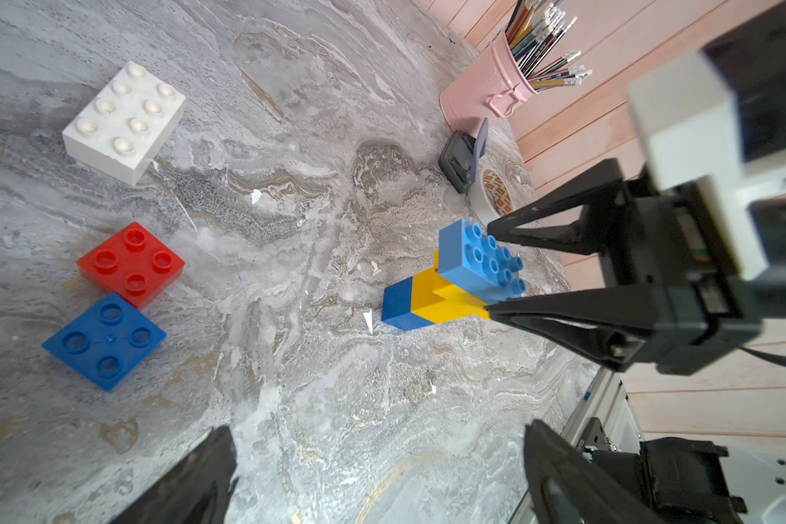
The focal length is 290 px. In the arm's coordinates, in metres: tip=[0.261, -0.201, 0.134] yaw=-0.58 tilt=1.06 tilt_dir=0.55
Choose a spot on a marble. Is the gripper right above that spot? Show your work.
Marble: at (377, 424)
Spot straight below the gripper: (260, 426)
Offset right in the image ≈ 0.091 m
Offset up in the image ≈ 0.000 m
Image right, in the arm's axes = (cos(yaw), sin(yaw)) = (cos(-0.58), sin(-0.58)) = (0.836, -0.548)
Image up, in the arm's axes = (-sin(yaw), cos(yaw)) = (0.548, 0.836)
Move = offset right × image right + offset up × image up = 0.091 × (0.836, -0.548) + 0.000 × (0.548, 0.836) = (0.076, -0.050) m
Target = tip + move = (0.261, -0.201) + (0.076, -0.050) = (0.337, -0.251) m
Length of the move = √(0.076² + (-0.050)²) = 0.091 m
Lined up (within 0.02 m)? 0.091 ≥ 0.02, so no
